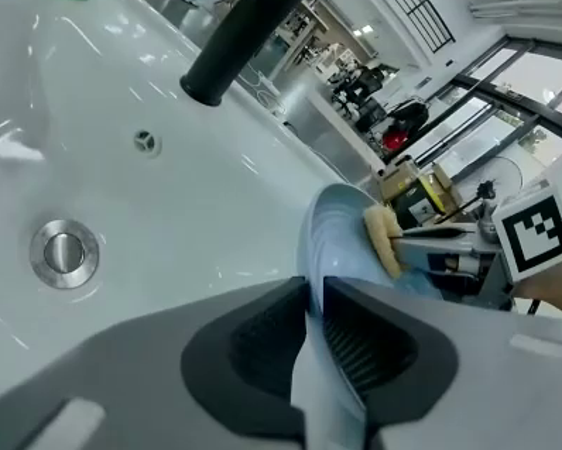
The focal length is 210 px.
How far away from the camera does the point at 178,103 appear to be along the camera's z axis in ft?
0.503

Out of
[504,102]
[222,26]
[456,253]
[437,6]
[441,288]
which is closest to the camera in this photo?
[222,26]

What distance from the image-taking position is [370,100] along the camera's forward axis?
13.084 ft

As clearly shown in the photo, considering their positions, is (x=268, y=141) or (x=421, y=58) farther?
(x=421, y=58)

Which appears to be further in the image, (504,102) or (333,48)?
(333,48)

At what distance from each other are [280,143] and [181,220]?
0.151m

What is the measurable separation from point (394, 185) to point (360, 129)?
2.387 m

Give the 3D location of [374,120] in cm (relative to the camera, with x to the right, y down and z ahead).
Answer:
(203.7, -224.5, 397.3)

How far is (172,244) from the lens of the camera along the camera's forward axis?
11.2 cm

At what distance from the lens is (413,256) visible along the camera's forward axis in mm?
216

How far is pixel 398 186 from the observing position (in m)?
2.224

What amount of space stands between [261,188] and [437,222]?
2.348 meters

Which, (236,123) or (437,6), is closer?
(236,123)

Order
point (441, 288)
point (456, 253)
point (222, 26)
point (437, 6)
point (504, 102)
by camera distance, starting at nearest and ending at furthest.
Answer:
point (222, 26), point (456, 253), point (441, 288), point (504, 102), point (437, 6)

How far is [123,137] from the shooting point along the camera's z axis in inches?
4.44

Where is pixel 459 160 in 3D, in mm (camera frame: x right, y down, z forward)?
(2722, -885, 2478)

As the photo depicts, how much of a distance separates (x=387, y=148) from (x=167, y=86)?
4260 mm

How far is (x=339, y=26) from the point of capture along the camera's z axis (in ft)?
12.500

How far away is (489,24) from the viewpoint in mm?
2099

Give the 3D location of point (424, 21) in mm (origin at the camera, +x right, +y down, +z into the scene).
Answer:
(3304, -4685, 2858)

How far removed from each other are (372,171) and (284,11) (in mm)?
3031

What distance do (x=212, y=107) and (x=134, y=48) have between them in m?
0.094

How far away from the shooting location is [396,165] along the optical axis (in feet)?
8.265
